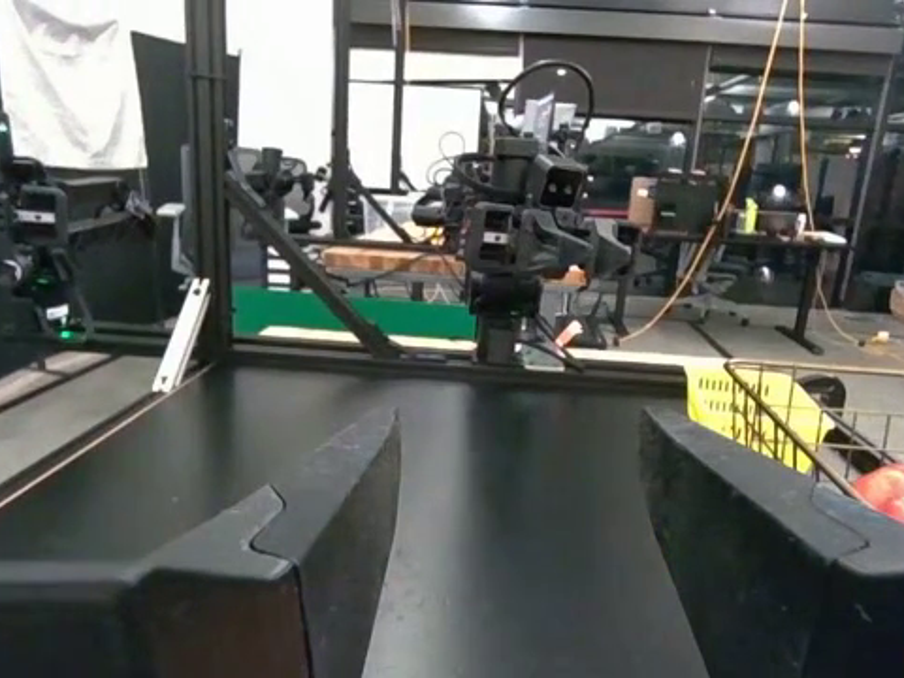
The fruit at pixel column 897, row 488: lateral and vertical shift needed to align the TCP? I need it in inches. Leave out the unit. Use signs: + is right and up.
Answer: [10.8, -7.3]
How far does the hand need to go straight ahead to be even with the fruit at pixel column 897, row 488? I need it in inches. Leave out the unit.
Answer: 10.0
